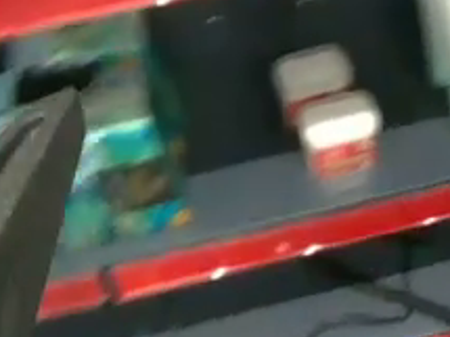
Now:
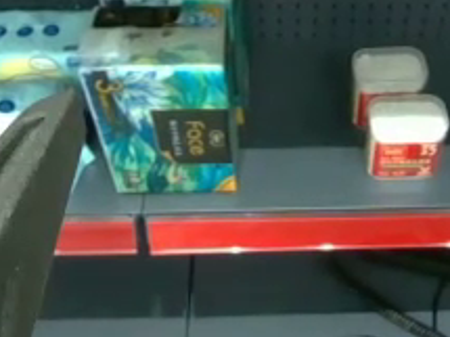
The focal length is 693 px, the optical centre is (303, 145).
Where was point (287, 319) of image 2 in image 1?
[268, 311]
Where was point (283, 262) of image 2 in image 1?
hidden
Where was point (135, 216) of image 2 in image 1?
[98, 267]
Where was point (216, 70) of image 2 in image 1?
[146, 122]
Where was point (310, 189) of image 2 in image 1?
[261, 204]
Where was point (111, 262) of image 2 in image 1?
hidden
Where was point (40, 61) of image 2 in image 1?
out of view
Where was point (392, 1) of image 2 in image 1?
out of view
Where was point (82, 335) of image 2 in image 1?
out of view
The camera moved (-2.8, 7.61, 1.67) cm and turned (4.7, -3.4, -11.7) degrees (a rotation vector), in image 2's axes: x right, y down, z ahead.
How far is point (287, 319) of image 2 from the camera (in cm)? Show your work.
In image 1: (268, 311)
Lens distortion: small
Without the rotation = (268, 311) rotated by (-4.7, 3.4, 11.7) degrees = (269, 365)
Parallax in y = 365 - 319 = 46 px
Pixels from centre = 365 - 145 = 220 px
Depth = (focal length × move down - pixels from centre × move ahead) / parallax = (693 × 7.61 - 220 × 1.67) / 46 = (5273.73 - 367.4) / 46 = 4906.33 / 46 = 106.7 cm
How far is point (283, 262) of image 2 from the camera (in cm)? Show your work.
In image 1: hidden, so can't triangulate
Depth by eye ≈ 111.4 cm
